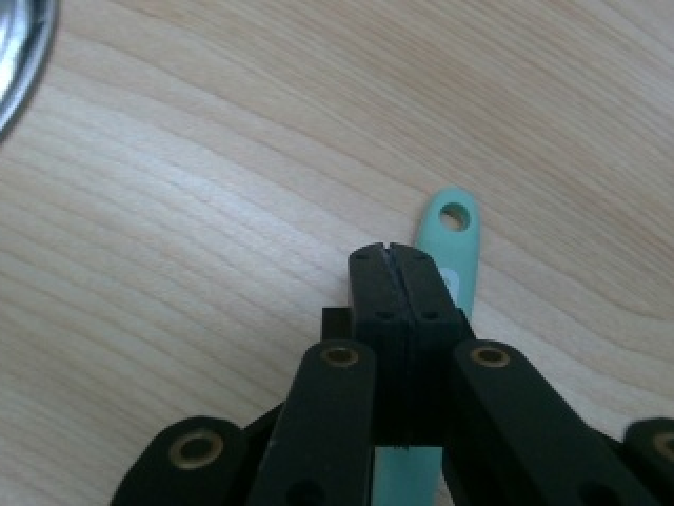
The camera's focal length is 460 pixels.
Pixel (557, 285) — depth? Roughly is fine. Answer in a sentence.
It's about 12 cm away.
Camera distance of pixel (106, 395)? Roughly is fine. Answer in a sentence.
Its depth is about 11 cm.
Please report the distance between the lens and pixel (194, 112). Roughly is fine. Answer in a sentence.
I'd estimate 13 cm.
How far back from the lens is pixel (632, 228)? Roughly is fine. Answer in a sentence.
It's about 13 cm away.
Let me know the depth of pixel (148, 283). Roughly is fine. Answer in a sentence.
It's about 12 cm away.
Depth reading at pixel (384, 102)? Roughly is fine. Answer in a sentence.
The camera is 13 cm from pixel (384, 102).
